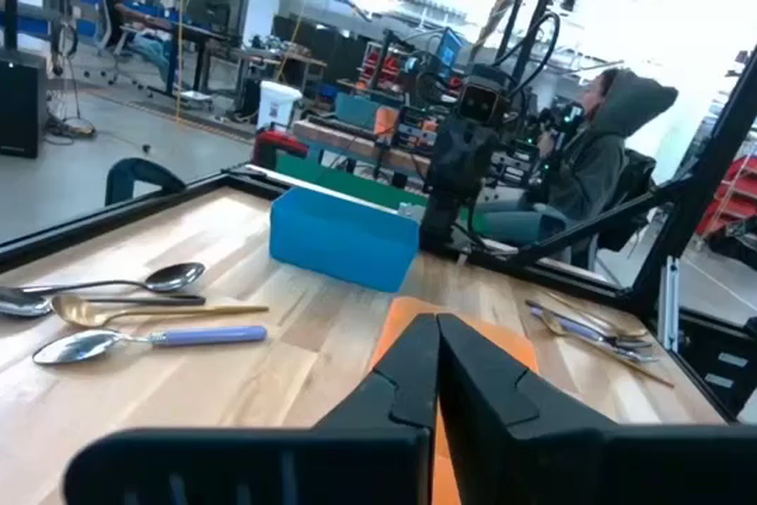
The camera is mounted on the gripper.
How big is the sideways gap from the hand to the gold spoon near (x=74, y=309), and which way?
10.2 inches left

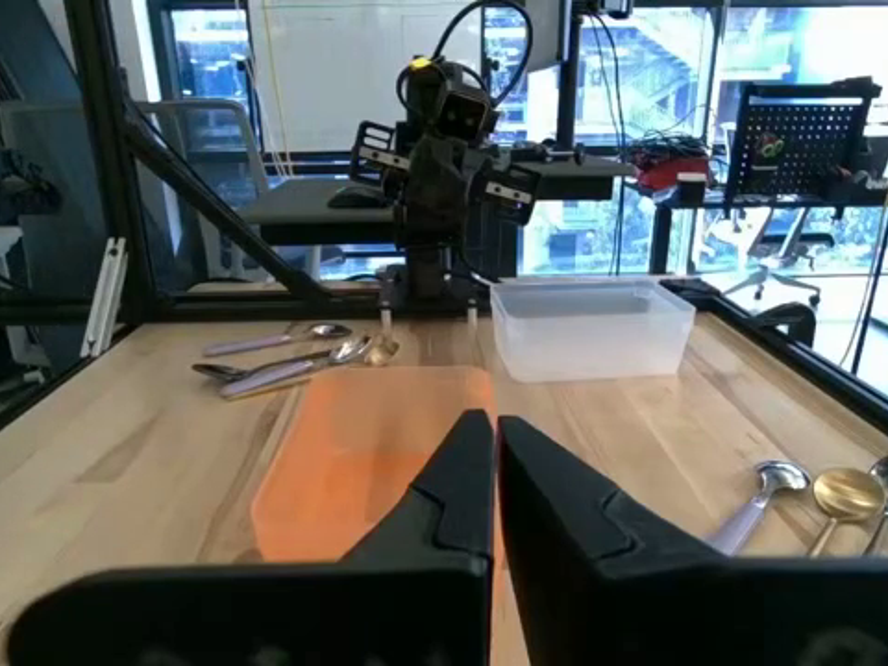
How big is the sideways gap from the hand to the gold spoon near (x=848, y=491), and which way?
9.8 inches right

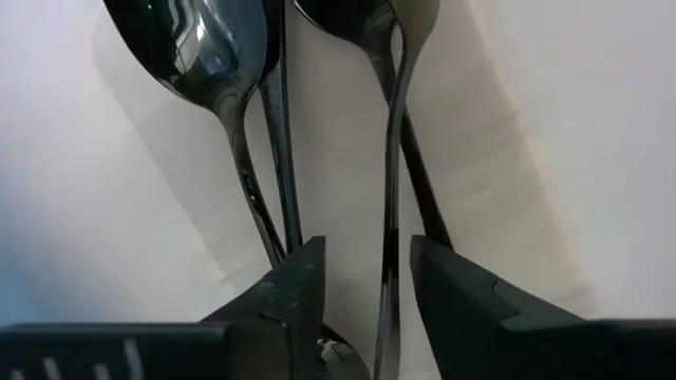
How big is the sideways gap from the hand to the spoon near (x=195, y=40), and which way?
1.7 inches left

